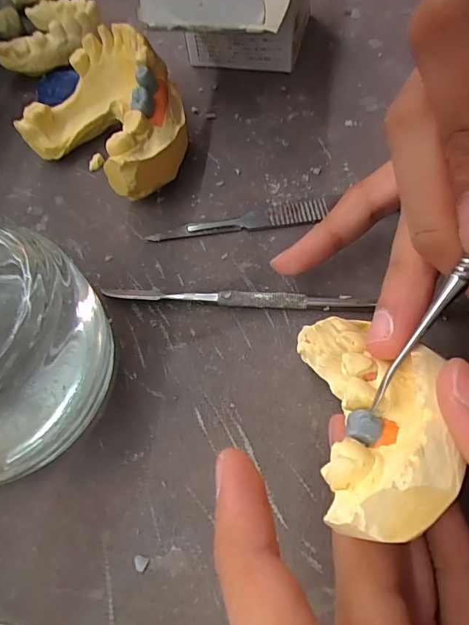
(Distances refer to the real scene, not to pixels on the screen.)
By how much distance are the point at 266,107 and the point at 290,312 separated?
4.41 inches

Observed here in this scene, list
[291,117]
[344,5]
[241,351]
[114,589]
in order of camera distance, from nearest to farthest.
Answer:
1. [114,589]
2. [241,351]
3. [291,117]
4. [344,5]

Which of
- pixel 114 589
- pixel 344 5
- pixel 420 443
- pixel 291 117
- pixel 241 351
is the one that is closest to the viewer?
pixel 420 443

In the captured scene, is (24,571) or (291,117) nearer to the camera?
(24,571)

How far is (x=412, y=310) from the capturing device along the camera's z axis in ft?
0.32

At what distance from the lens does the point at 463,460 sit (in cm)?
8.2

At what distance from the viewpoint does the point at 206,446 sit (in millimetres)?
128

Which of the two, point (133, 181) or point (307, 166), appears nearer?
point (133, 181)

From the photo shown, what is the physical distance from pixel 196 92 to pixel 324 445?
18.1 centimetres

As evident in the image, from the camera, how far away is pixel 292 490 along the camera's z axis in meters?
0.12

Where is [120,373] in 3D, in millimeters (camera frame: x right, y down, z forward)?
(-39, 21, 142)

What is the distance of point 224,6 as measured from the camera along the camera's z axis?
0.477 ft

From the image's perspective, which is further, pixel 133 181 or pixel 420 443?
pixel 133 181

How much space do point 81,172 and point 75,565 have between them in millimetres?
155

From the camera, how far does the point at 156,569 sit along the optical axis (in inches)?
4.41

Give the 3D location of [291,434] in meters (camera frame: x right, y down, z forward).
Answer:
(0.017, 0.037, 0.127)

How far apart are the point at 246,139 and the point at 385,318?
124 millimetres

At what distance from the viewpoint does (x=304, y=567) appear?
110mm

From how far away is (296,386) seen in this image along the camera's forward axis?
0.13m

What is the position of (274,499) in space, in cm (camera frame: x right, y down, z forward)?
(1.1, 5.3, 11.9)

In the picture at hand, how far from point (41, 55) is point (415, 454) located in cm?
24.8

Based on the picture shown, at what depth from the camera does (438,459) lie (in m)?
0.08

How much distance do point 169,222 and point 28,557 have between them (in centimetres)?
12.2
